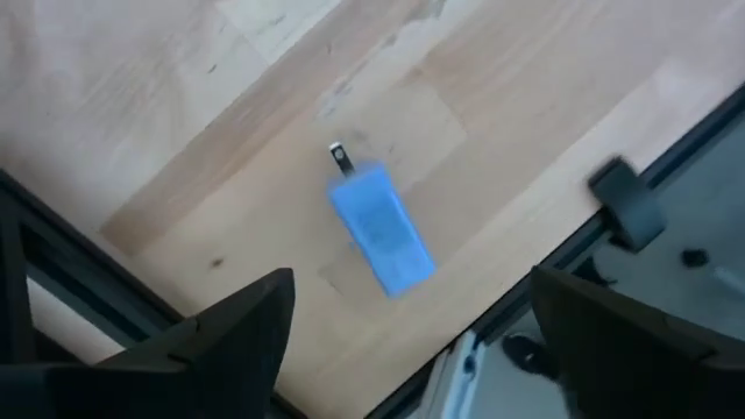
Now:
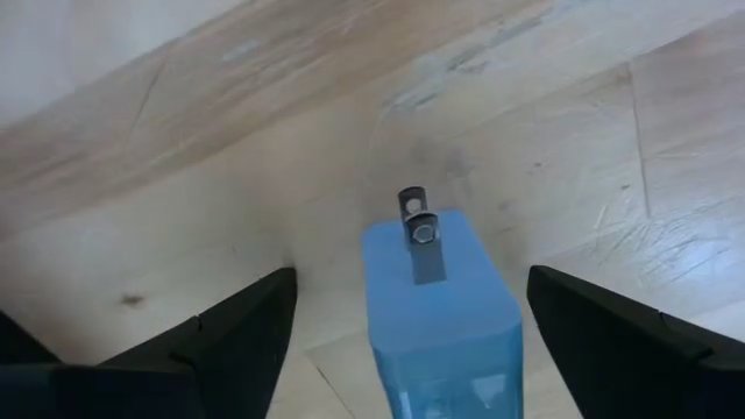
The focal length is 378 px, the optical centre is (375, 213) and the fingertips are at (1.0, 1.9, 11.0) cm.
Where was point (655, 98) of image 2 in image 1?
[438, 77]
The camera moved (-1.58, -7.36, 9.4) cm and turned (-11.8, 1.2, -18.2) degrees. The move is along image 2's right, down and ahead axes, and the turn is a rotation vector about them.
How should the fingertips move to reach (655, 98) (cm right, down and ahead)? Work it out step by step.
Match in image 1: (438, 77)
Lens distortion: small
Corrected for the turn = (438, 77) rotated by (11.8, -1.2, 18.2) degrees = (492, 12)
Disparity in x = 492 - 655 = -163 px
Pixels from centre = 492 - 375 = 117 px
Depth = (focal length * move right - pixels from centre * move ahead) / disparity = (378 * (-1.58) - 117 * 9.4) / (-163) = (-597.24 - 1099.8) / (-163) = -1697.04 / (-163) = 10.4 cm
Right of the camera = (x - centre x) * depth / focal length = (655 - 375) * 10.4 / 378 = 7.7 cm
Down from the camera = (y - centre y) * depth / focal length = (98 - 213) * 10.4 / 378 = -3.2 cm
From the fingertips = (right, down, depth) - fingertips = (7.7, -3.2, 10.4) - (1.0, 1.9, 11.0) = (6.7, -5.1, -0.6) cm
Between the fingers? no
